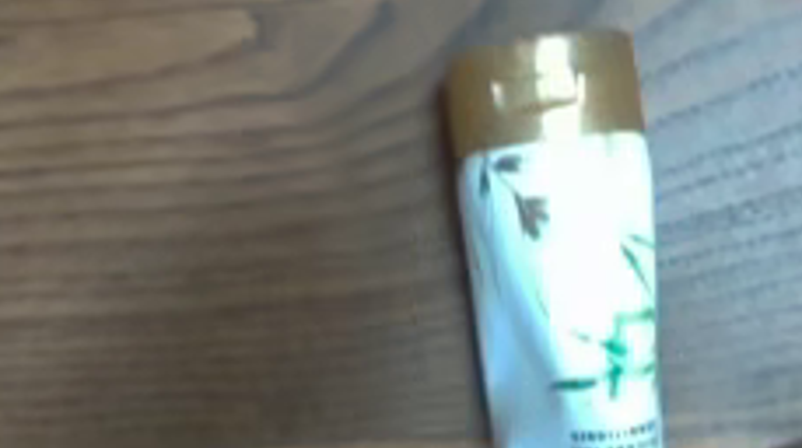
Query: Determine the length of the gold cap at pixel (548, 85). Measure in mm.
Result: The estimate for the length of the gold cap at pixel (548, 85) is 45 mm.
